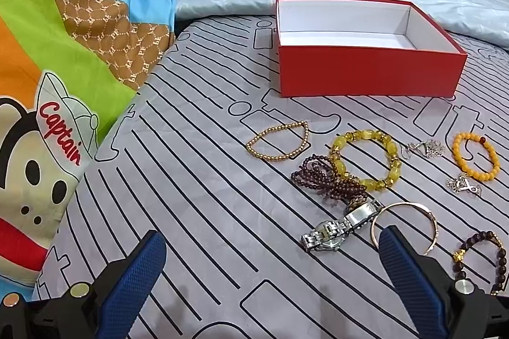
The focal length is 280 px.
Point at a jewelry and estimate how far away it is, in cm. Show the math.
Position in the image: (296, 124)
Edges: (246, 149), (308, 137)
Size in the image = sqrt((308 - 246)^2 + (149 - 137)^2) = 63 px
Actual size ≈ 6.1 cm
Distance = focal length * actual size / size in the image = 280 * 6.1 / 63 = 27.1 cm
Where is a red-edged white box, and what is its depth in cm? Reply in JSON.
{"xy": [342, 60], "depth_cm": 27.8}
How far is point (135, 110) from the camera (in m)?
0.320
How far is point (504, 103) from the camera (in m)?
0.296
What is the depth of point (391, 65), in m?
0.278
